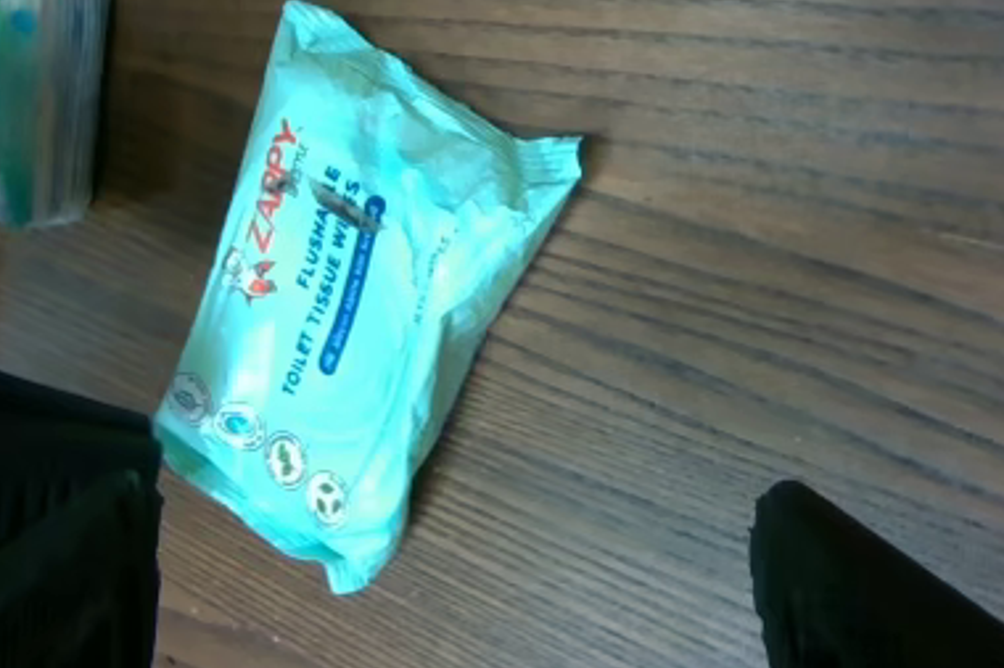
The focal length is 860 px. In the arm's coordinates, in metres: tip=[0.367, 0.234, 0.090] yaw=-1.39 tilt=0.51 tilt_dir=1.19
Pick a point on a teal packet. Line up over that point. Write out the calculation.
Teal packet: pixel (394, 207)
Going straight down, the gripper lands at: (678, 306)
Offset right in the image: about -0.054 m
Offset up in the image: about 0.020 m
Image right, in the arm's axes = (cos(yaw), sin(yaw)) = (cos(-1.39), sin(-1.39)) = (0.180, -0.984)
Image up, in the arm's axes = (-sin(yaw), cos(yaw)) = (0.984, 0.180)
Move = offset right * image right + offset up * image up = -0.054 * (0.180, -0.984) + 0.020 * (0.984, 0.180) = (0.010, 0.057) m
Goal = tip + move = (0.367, 0.234) + (0.010, 0.057) = (0.377, 0.291) m
Distance to move = sqrt(0.010^2 + 0.057^2) = 0.058 m
Lined up before the move (within 0.02 m)? 0.058 >= 0.02, so no
